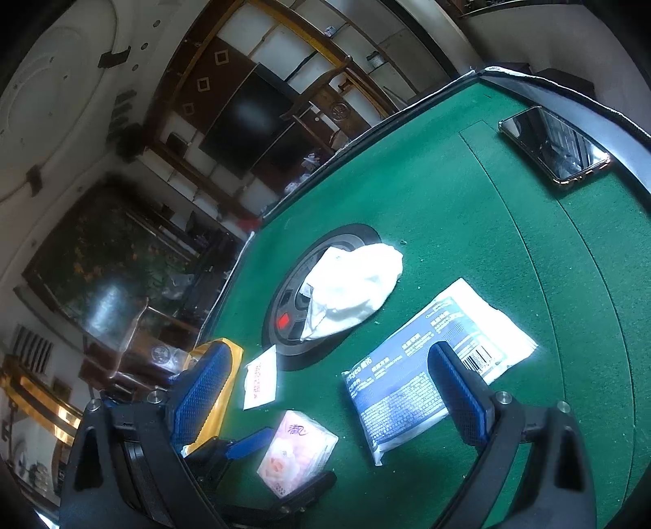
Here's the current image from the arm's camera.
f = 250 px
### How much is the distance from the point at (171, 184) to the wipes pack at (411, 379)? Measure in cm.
367.9 cm

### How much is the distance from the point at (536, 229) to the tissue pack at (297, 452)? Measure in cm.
25.7 cm

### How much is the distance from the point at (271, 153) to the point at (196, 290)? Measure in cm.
161.8 cm

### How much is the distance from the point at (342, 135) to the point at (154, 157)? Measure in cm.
246.1 cm

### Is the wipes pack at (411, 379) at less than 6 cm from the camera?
No

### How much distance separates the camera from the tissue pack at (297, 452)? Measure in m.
0.162 m

